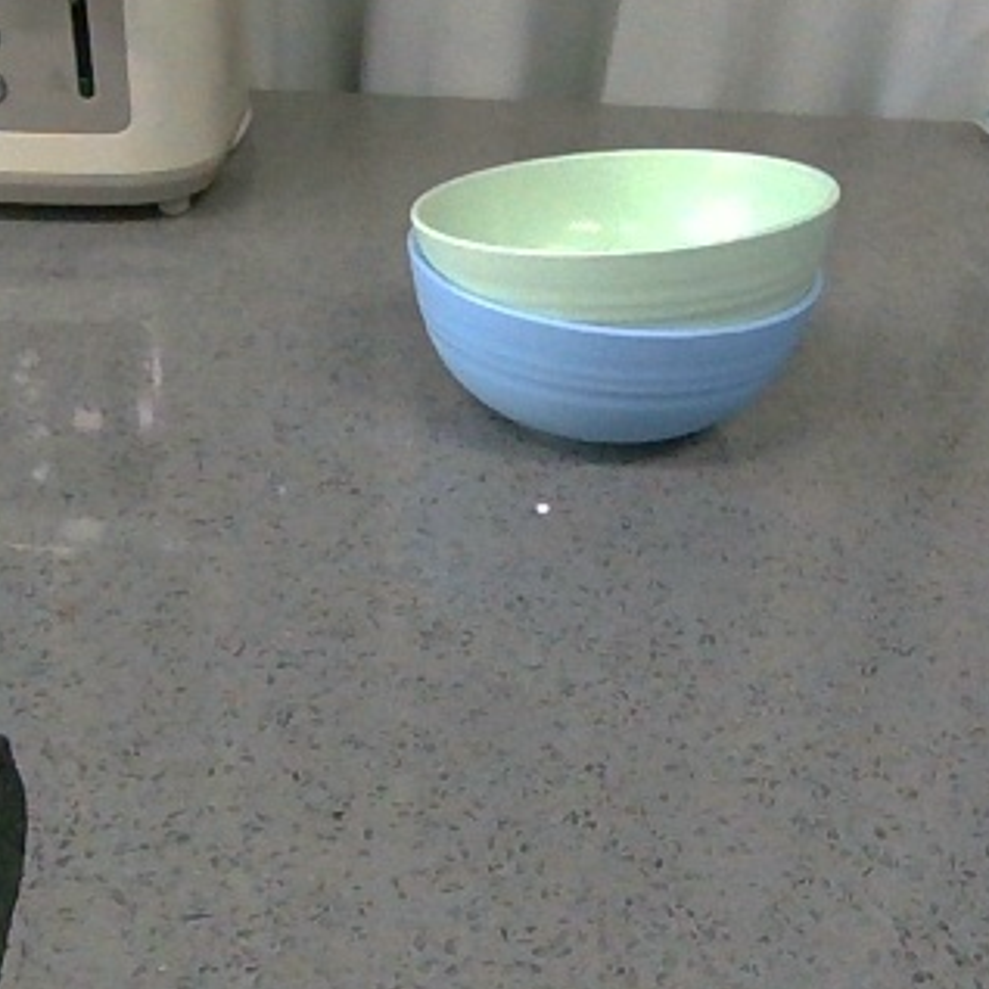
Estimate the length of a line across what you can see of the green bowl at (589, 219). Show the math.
Physical span ≈ 12.1 cm
Opposite edges: (418, 237), (825, 237)
Apparent span = 825 - 418 = 407 px
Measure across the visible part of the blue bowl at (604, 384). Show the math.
Physical span ≈ 10.9 cm
Opposite edges: (431, 333), (780, 368)
Apparent span = sqrt((780 - 431)^2 + (368 - 333)^2) = 351 px
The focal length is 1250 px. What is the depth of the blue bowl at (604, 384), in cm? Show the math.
Distance from the camera = focal length * physical span / apparent span = 1250 * 10.9 / 351 = 38.8 cm
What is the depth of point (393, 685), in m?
0.31
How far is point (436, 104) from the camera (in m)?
0.78
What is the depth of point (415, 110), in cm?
76.3
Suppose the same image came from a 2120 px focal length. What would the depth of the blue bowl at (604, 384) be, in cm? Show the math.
Distance from the camera = focal length * physical span / apparent span = 2120 * 10.9 / 351 = 65.8 cm
